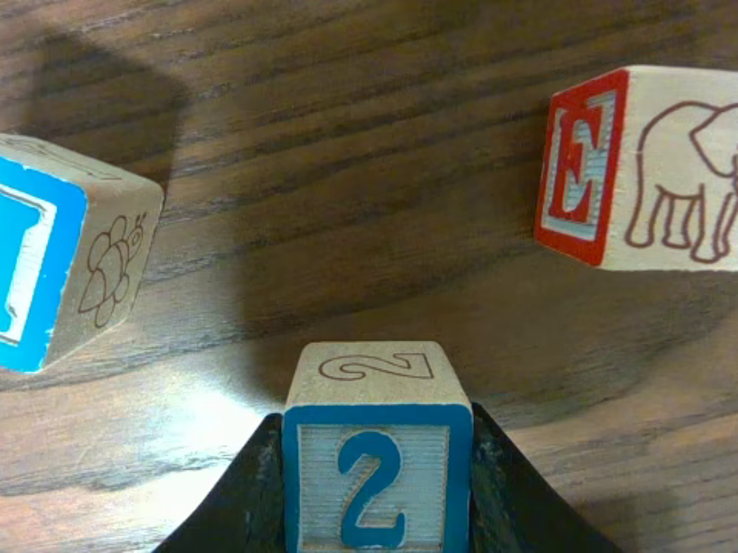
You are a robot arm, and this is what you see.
Input: Give the depth of the elephant at (683, 166) relative to the camera. Measure in cm.
Output: Close to 6.7 cm.
Input: Find the distance between the point at (698, 33) and the camera. Measure in cm.
Output: Roughly 9.5 cm.
Input: Could you tell me how far apart the point at (575, 475) and the elephant at (683, 166) really are? Measure in cm.
Output: About 7.3 cm apart.
Input: Of the point at (669, 217) and the point at (575, 475), which has the smaller depth?
Output: the point at (669, 217)
Input: between the point at (735, 85) and the point at (480, 172) which is further from camera
Output: That's the point at (480, 172).
